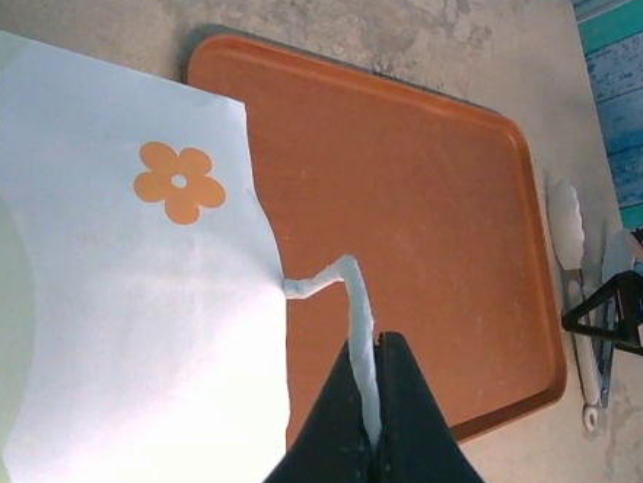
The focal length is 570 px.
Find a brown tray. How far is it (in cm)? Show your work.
Pixel: (398, 175)
Edge pixels: (332, 62), (512, 418)
Apparent span = sqrt((512 - 332)^2 + (418 - 62)^2) = 399 px
Actual span: about 31.9 cm
Depth = focal length * actual span / apparent span = 570 * 31.9 / 399 = 45.6 cm
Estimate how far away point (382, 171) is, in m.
0.43
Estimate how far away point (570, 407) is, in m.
0.55
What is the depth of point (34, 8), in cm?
27.7
